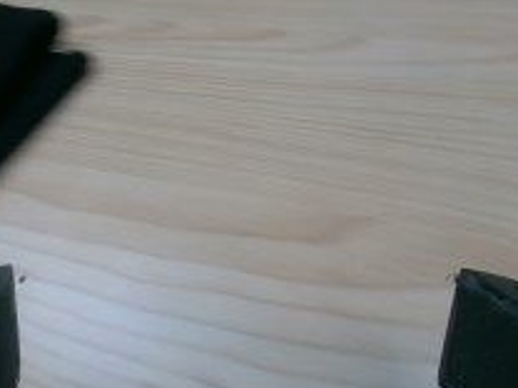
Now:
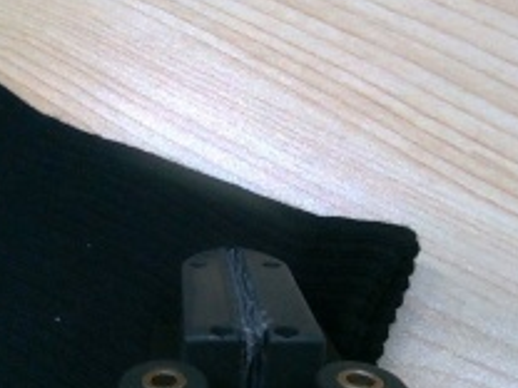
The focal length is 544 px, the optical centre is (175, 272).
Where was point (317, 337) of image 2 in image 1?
on the gripper
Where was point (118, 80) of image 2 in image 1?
out of view
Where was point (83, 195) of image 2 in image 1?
out of view
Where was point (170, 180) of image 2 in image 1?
out of view
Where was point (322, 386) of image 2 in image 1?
on the gripper
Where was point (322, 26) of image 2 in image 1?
out of view
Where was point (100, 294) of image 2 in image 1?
out of view
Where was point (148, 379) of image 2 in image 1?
on the gripper
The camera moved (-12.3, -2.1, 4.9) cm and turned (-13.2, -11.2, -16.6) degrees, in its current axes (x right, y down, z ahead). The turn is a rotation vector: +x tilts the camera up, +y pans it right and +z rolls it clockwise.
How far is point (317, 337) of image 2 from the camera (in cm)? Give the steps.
Same point in image 1: it moves with the camera, so can't triangulate
Depth by eye ≈ 7.4 cm
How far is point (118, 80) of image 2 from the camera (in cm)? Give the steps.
Same point in image 1: out of view, so can't triangulate
Depth by eye ≈ 15.1 cm
